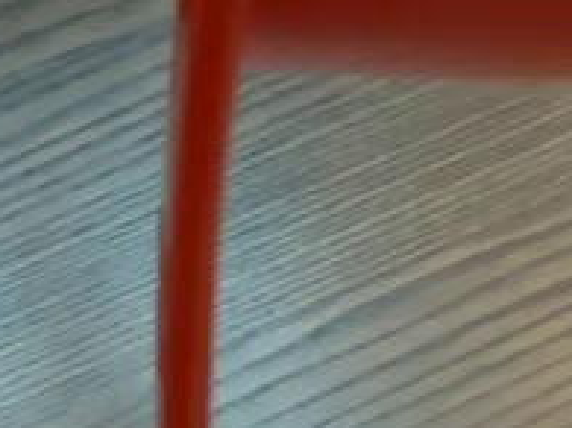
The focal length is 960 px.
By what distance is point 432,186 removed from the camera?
24.9 centimetres

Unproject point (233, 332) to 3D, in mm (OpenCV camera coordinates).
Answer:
(-15, 32, 253)

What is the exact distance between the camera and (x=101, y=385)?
24.9cm

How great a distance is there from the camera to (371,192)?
9.60 inches

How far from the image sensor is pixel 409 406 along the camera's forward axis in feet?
0.95

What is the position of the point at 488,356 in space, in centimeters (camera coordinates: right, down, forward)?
(5.9, 4.3, 28.9)

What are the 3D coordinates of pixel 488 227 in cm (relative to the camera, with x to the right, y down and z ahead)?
(5.4, 0.4, 26.2)

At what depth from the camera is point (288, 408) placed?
274mm

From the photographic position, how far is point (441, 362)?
284 millimetres

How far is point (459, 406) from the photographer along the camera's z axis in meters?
0.30

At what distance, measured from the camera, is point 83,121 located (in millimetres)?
209

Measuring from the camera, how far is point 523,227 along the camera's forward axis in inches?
10.48

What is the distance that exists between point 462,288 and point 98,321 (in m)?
0.10
